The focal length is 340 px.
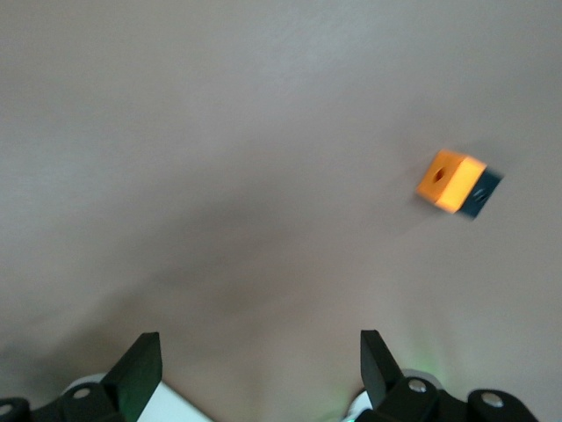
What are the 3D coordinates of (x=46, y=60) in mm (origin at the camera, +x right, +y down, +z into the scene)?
(-325, -209, 462)

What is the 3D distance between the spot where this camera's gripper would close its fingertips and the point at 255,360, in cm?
51.5

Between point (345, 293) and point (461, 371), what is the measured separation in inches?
11.79

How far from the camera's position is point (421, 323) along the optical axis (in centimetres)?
61.7

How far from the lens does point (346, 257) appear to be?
57.0 centimetres

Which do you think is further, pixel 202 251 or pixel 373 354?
pixel 202 251

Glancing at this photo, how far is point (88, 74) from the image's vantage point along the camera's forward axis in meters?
0.47

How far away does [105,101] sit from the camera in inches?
18.94

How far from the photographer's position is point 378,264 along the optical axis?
576 mm

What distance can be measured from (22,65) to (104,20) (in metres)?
0.13

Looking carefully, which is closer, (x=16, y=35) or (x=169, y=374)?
(x=16, y=35)

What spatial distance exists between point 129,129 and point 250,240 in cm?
24.7

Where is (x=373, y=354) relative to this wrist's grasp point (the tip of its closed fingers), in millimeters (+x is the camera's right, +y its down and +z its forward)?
(46, -5, -33)

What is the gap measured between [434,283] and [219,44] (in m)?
0.52

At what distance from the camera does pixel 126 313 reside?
589mm

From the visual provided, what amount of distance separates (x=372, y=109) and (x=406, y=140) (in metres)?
0.07

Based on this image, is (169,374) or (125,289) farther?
(169,374)

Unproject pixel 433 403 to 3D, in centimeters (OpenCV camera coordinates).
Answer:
(4.3, 5.5, 9.7)

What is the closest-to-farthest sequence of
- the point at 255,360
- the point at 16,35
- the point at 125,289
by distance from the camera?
1. the point at 16,35
2. the point at 125,289
3. the point at 255,360

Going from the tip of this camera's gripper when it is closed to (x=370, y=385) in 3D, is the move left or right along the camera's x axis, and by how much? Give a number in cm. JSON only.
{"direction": "right", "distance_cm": 4.5}

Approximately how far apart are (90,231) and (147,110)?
0.715ft

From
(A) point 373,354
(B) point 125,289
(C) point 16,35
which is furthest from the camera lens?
(B) point 125,289

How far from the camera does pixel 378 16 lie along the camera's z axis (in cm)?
45.8

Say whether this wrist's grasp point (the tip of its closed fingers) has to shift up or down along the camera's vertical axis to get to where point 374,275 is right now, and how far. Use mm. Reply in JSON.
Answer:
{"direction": "down", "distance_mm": 49}

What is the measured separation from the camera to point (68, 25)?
0.45 meters

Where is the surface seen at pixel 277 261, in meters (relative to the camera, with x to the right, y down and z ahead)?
(-0.009, 0.082, 0.568)

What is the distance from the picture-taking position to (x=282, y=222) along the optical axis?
1.795ft
